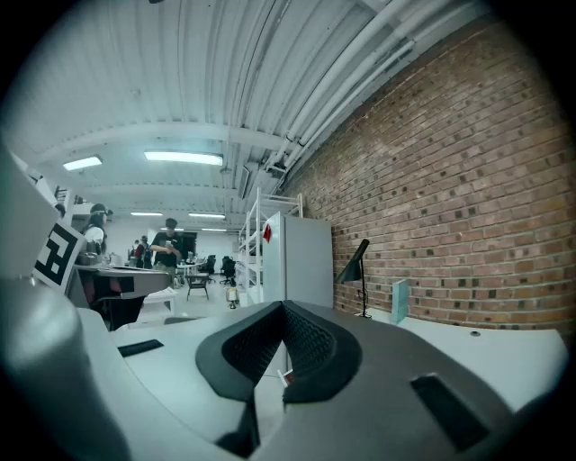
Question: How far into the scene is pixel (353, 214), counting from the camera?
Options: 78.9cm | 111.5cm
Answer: 111.5cm

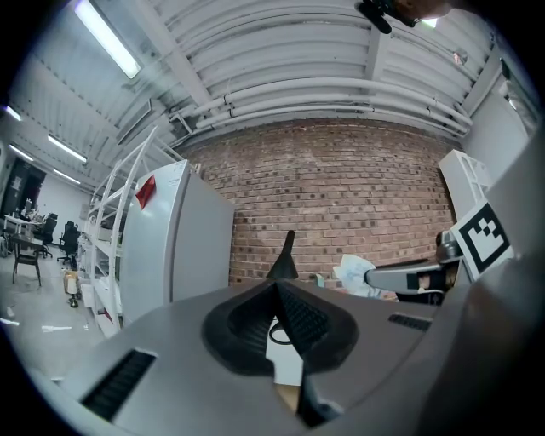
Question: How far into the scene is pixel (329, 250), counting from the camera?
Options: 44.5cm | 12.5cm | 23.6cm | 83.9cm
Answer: 83.9cm

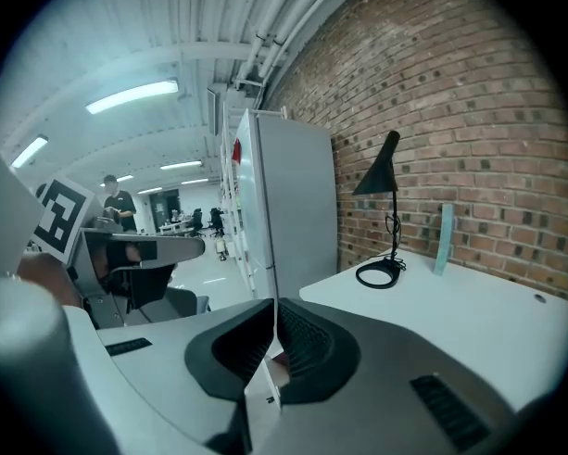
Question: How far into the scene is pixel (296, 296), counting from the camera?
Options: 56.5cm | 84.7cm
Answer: 84.7cm

